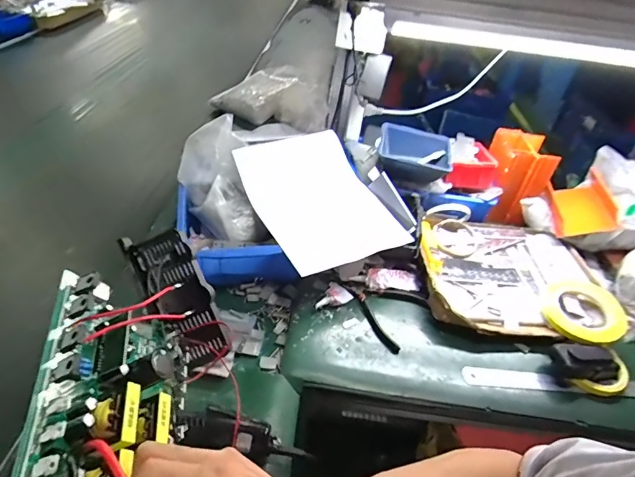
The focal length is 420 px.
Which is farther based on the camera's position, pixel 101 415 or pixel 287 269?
pixel 287 269

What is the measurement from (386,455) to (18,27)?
179.2cm

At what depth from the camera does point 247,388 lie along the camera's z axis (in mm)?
561

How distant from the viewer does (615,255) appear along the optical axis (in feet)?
2.633

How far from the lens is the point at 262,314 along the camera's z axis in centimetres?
65.0

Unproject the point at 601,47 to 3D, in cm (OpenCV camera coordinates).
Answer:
(40.8, -27.4, 60.6)

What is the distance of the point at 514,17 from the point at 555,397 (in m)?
0.533

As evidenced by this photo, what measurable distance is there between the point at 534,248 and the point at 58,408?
78.0cm

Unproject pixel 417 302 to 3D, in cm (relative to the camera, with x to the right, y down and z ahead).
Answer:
(16.5, 10.5, 69.4)

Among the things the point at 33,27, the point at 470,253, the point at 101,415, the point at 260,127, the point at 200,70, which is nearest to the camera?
the point at 101,415

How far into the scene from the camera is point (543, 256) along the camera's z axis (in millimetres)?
768

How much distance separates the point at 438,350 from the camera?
0.627 meters

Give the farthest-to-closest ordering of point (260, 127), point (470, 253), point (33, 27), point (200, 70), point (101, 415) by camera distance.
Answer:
point (200, 70) → point (33, 27) → point (260, 127) → point (470, 253) → point (101, 415)

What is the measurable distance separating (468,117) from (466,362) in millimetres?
2088

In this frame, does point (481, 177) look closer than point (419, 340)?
No

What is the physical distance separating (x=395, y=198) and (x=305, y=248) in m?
0.208

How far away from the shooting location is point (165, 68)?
2.006 meters

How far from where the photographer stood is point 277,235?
84.6 centimetres

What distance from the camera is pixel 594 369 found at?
1.909 feet

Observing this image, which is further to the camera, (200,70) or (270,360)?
(200,70)

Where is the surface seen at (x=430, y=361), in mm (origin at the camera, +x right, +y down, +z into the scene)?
(164, 178, 612)

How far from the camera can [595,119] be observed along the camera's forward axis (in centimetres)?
233.6

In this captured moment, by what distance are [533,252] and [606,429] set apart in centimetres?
32.8
